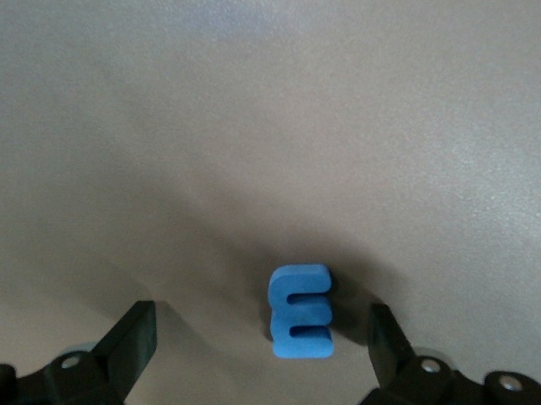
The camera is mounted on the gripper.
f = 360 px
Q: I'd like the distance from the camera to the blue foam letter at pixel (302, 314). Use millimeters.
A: It's 135 mm away.
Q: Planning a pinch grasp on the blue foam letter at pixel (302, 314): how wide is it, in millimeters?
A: About 23 mm across.
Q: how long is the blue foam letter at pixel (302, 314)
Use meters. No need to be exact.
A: That's around 0.04 m.
